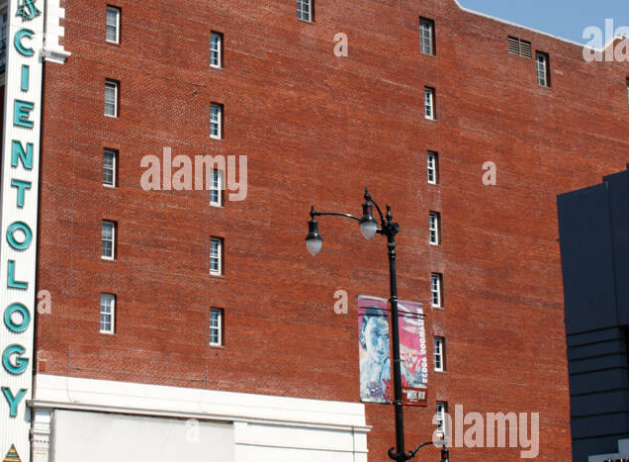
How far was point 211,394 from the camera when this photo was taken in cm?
5232

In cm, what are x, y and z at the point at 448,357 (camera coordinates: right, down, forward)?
(648, 617, 6024)

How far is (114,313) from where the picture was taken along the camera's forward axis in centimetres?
5054

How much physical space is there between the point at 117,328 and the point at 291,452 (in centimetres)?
990

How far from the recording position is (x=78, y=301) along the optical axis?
49.5 metres

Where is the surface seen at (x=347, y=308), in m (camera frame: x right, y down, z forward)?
(1.54, 3.65, 58.00)

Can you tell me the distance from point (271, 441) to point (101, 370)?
342 inches

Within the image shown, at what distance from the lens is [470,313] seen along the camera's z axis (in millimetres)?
61953

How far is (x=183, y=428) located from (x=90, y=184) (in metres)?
11.0

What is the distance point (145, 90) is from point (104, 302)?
31.8ft

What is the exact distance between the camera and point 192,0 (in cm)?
5566

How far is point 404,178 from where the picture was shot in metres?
61.1

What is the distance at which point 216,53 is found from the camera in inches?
2216

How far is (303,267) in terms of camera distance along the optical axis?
5662 cm

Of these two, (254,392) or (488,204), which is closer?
(254,392)

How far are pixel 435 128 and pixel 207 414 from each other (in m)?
20.4

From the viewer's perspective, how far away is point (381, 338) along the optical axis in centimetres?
5242

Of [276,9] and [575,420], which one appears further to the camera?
[276,9]

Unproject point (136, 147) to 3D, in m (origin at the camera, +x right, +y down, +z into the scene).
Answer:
(-7.72, -3.62, 52.46)

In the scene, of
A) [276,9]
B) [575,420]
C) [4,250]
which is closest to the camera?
[575,420]

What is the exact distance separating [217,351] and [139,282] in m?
4.79

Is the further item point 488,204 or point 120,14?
point 488,204

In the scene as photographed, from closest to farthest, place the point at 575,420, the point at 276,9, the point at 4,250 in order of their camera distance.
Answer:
1. the point at 575,420
2. the point at 4,250
3. the point at 276,9
